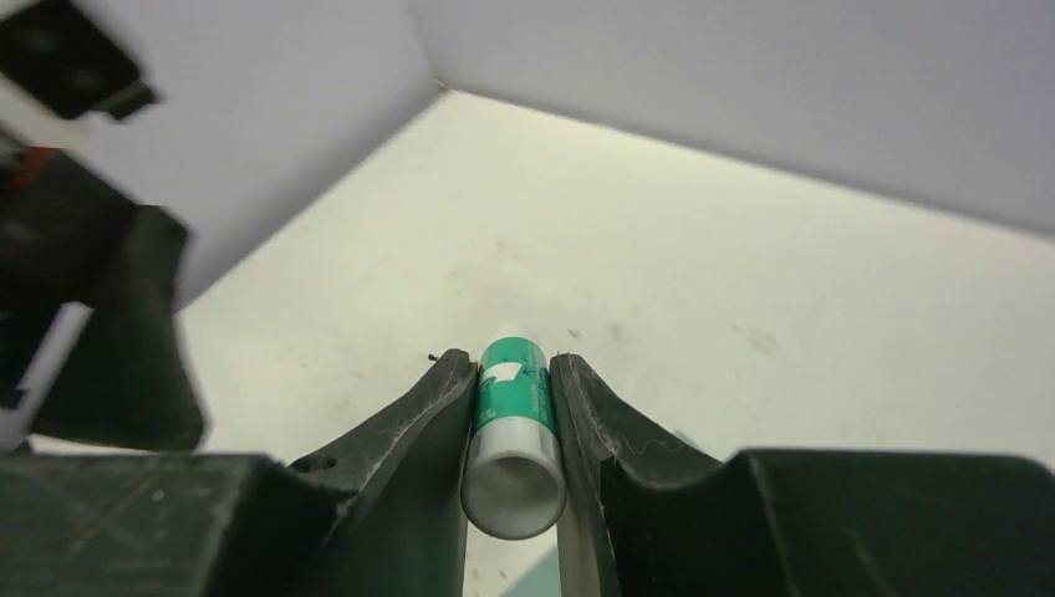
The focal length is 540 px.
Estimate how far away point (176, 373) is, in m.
0.187
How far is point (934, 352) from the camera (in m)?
0.411
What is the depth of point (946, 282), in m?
0.445
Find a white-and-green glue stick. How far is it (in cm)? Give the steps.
Location: (514, 491)
Edge pixels: (473, 432), (555, 432)
Span in the image = 555 - 473 = 82 px
True span: about 1.6 cm
Distance = focal length * true span / span in the image = 540 * 1.6 / 82 = 10.5 cm
